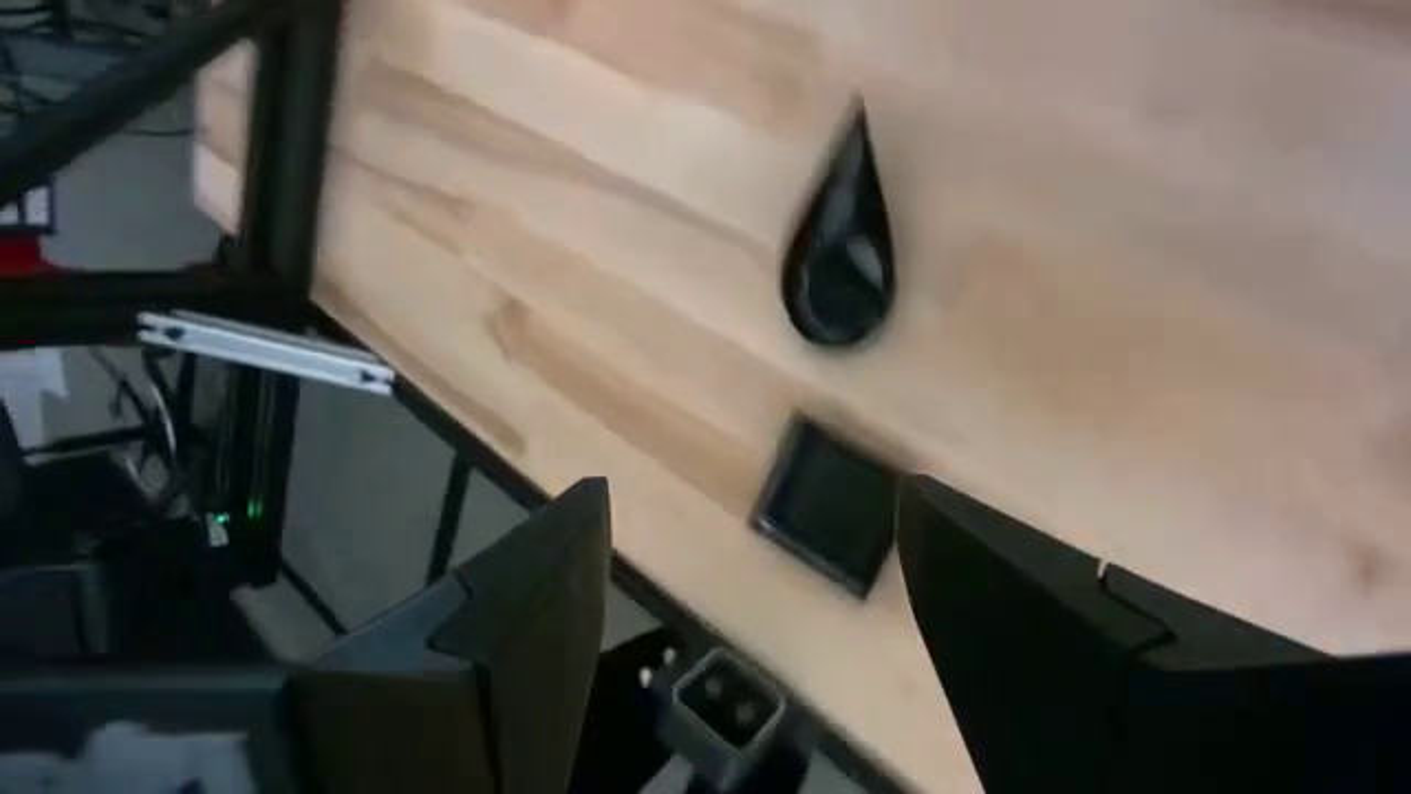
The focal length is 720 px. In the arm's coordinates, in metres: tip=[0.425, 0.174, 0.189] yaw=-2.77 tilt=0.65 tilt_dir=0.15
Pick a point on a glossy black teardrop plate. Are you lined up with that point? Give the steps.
Glossy black teardrop plate: pixel (841, 272)
Spot straight below the gripper: (1048, 345)
Gap right in the image ≈ -0.079 m
Gap up in the image ≈ 0.023 m
Image right, in the arm's axes = (cos(yaw), sin(yaw)) = (cos(-2.77), sin(-2.77)) = (-0.932, -0.363)
Image up, in the arm's axes = (-sin(yaw), cos(yaw)) = (0.363, -0.932)
Move = gap right · image right + gap up · image up = -0.079 · (-0.932, -0.363) + 0.023 · (0.363, -0.932) = (0.082, 0.007) m
Goal = tip + move = (0.425, 0.174) + (0.082, 0.007) = (0.507, 0.181) m
Distance to move = √(0.082² + 0.007²) = 0.082 m
Lined up (within 0.02 m)? 0.082 ≥ 0.02, so no
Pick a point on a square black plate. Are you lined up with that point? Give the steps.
Square black plate: pixel (825, 510)
Spot straight below the gripper: (1048, 345)
Gap right in the image ≈ -0.079 m
Gap up in the image ≈ -0.079 m
Image right, in the arm's axes = (cos(yaw), sin(yaw)) = (cos(-2.77), sin(-2.77)) = (-0.932, -0.363)
Image up, in the arm's axes = (-sin(yaw), cos(yaw)) = (0.363, -0.932)
Move = gap right · image right + gap up · image up = -0.079 · (-0.932, -0.363) + (-0.079) · (0.363, -0.932) = (0.045, 0.102) m
Goal = tip + move = (0.425, 0.174) + (0.045, 0.102) = (0.470, 0.276) m
Distance to move = √(0.045² + 0.102²) = 0.111 m
Lined up (within 0.02 m)? 0.111 ≥ 0.02, so no
